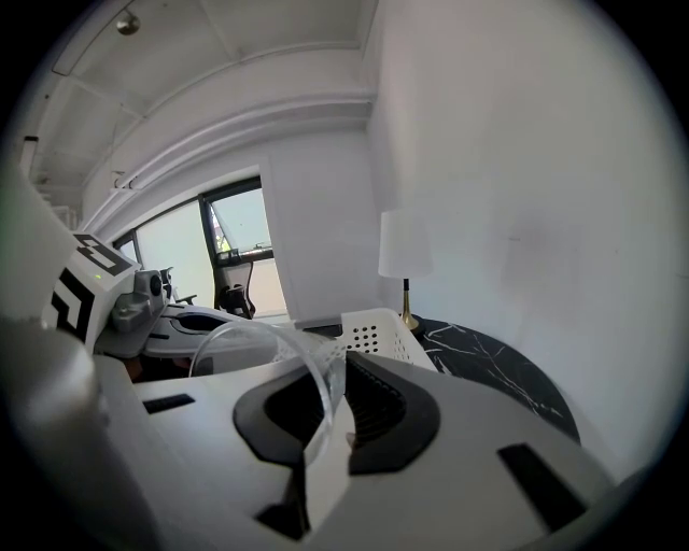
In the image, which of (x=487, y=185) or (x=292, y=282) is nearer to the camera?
(x=487, y=185)

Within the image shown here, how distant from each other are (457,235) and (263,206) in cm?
181.8

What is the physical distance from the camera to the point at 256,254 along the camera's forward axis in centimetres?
161.2

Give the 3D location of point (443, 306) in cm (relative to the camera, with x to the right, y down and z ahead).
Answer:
(44.6, 14.8, 67.1)

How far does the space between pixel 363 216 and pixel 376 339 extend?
1.357 metres

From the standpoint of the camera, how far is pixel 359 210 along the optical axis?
4.718 feet

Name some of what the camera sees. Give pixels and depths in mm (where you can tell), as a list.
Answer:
- clear plastic cup (283,341)
- white perforated basket (377,328): 265 mm

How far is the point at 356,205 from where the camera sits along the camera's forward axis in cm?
142.3

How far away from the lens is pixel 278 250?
1.477 metres

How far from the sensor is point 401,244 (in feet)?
1.284

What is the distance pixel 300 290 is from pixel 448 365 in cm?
145.3

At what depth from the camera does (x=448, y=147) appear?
17.04 inches

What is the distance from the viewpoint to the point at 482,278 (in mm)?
429

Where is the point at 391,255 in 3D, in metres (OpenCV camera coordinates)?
(0.119, -0.047, 0.409)

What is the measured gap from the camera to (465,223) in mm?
464

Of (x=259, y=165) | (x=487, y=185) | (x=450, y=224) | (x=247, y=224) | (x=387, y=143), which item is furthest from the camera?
(x=247, y=224)

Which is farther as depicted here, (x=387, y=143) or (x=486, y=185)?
(x=387, y=143)

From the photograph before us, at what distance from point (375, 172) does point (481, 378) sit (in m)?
1.470
